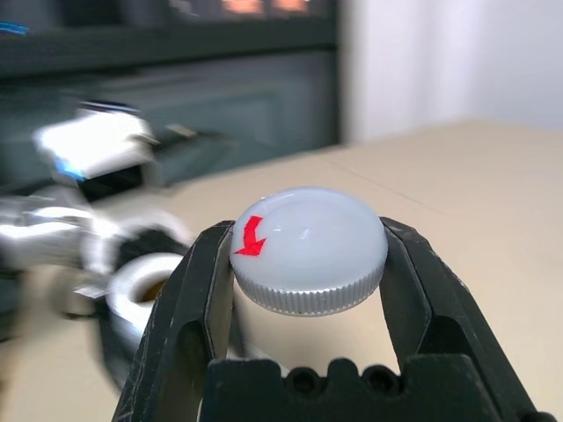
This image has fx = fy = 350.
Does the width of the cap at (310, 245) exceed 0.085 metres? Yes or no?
No.
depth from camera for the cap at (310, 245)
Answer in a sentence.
The cap at (310, 245) is at a depth of 0.108 metres.
